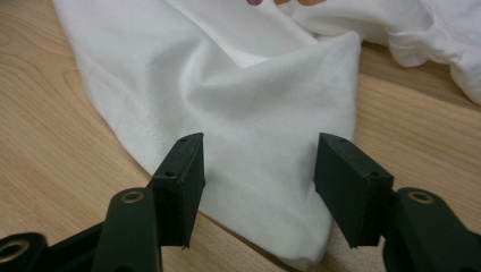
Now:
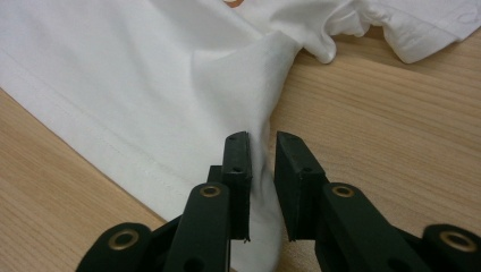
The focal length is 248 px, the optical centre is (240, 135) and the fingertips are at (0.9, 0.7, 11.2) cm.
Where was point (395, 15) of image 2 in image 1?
[467, 52]
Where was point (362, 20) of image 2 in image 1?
[420, 56]
